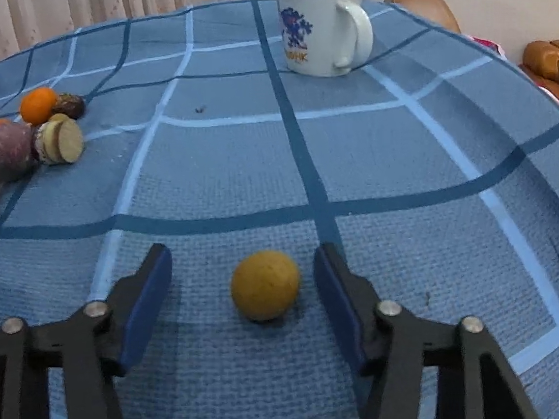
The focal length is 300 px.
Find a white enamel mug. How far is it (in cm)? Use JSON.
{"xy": [318, 29], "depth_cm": 25.8}
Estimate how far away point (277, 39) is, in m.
0.38
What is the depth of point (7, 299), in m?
0.11
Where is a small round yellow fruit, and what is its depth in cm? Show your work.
Position in the image: (266, 284)
Endpoints: (233, 302), (299, 269)
Apparent size = sqrt((299 - 233)^2 + (302 - 269)^2) = 74 px
Actual size ≈ 2.6 cm
Distance = focal length * actual size / apparent size = 300 * 2.6 / 74 = 10.5 cm
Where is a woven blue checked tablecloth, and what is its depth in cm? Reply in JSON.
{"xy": [422, 156], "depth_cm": 16.6}
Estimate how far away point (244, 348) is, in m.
0.10
